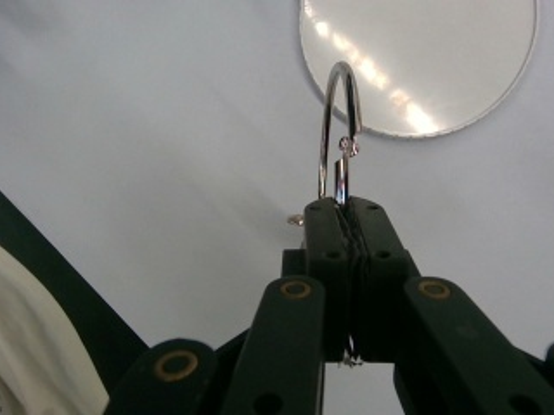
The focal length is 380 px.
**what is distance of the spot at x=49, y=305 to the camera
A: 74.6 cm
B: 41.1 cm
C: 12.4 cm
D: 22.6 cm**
B

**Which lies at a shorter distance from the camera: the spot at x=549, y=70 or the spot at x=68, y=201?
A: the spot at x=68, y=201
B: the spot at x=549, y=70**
B

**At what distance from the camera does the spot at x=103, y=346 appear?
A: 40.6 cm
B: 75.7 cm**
A

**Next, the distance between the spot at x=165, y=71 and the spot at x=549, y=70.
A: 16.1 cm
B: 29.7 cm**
B

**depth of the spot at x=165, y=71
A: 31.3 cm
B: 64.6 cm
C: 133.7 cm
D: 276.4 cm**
A

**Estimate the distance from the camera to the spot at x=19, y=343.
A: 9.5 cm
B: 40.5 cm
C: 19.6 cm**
B

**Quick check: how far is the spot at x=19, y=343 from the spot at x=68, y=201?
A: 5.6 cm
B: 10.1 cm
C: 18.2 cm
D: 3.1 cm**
C

